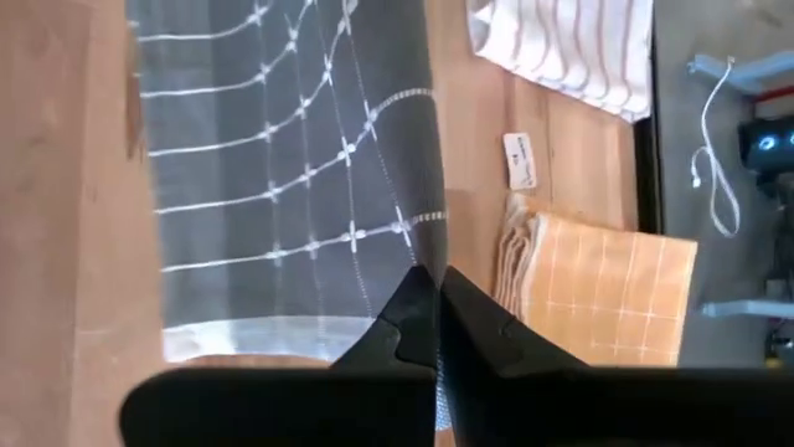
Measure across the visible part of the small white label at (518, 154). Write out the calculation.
Physical size: about 4.9 cm
Opposite edges: (516, 134), (524, 189)
Size in pixels = sqrt((524 - 516)^2 + (189 - 134)^2) = 56 px
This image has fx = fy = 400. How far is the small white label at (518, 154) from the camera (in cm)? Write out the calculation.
Depth = focal length * physical size / size in pixels = 400 * 4.9 / 56 = 35.0 cm
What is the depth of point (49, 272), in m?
0.192
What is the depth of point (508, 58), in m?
0.343
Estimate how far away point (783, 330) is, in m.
2.319
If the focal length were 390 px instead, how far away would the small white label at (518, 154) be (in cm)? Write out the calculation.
Depth = focal length * physical size / size in pixels = 390 * 4.9 / 56 = 34.1 cm
